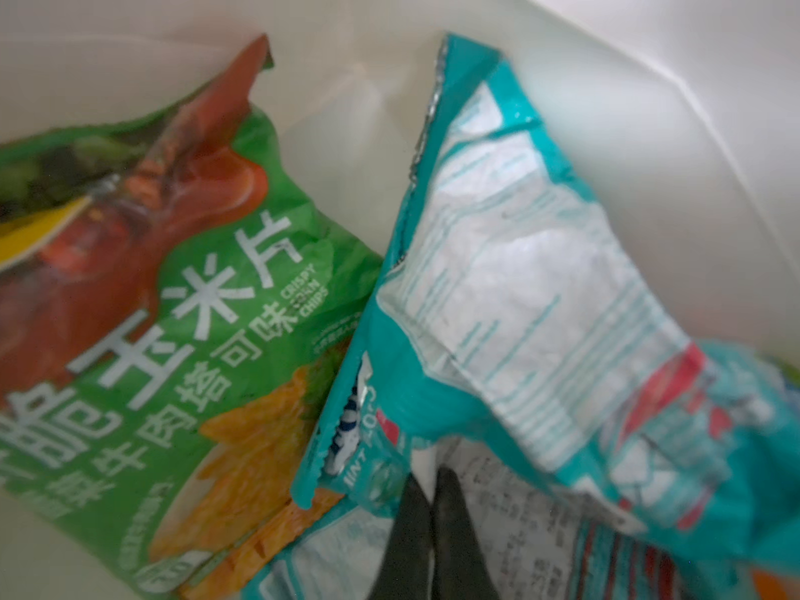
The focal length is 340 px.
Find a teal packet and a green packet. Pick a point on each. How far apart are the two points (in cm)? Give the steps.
Teal packet: pixel (518, 344), depth ~ 6.3 cm
Green packet: pixel (161, 290), depth ~ 7.6 cm
Difference in the image plane ~ 7.8 cm
Depth difference = 7.6 - 6.3 = 1.3 cm
Total distance = sqrt(difference in the image plane**2 + depth difference**2) = sqrt(7.8**2 + 1.3**2) = 7.9 cm
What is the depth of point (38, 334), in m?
0.065
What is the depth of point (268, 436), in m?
0.098
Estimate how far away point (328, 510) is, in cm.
11.7
